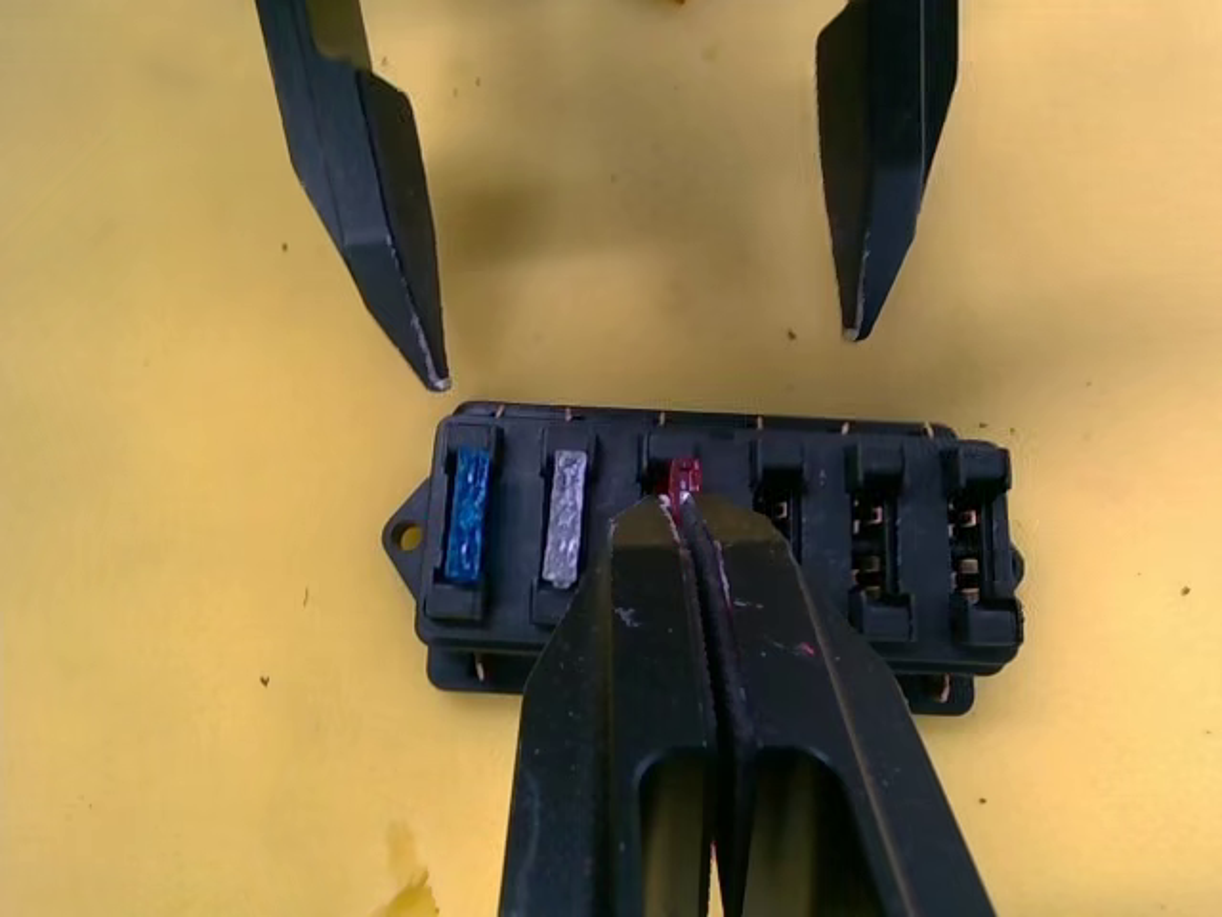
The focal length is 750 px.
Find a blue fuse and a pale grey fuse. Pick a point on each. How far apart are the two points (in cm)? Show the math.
Blue fuse: at (468, 505), depth ≈ 11.7 cm
Pale grey fuse: at (562, 549), depth ≈ 11.7 cm
Gap in the image plane ≈ 1.6 cm
Depth gap = 11.7 - 11.7 = 0.0 cm
Total distance = √(gap in the image plane² + depth gap²) = √(1.6² + 0.0²) = 1.6 cm
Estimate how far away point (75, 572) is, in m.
0.136
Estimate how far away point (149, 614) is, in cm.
13.4
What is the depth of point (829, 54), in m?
0.124
